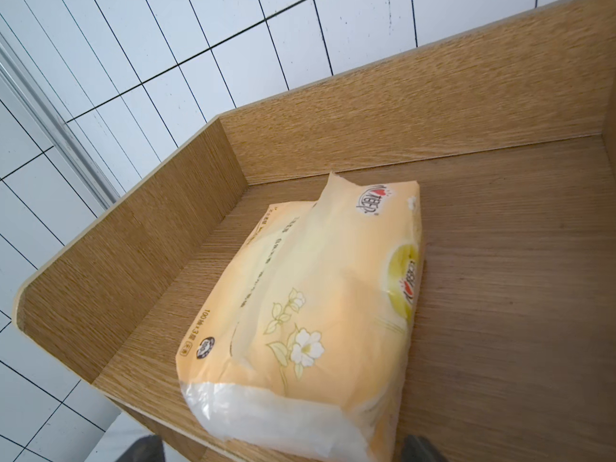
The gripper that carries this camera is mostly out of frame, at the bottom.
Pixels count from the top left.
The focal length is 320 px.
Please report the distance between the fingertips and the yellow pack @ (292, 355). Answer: 3.5cm
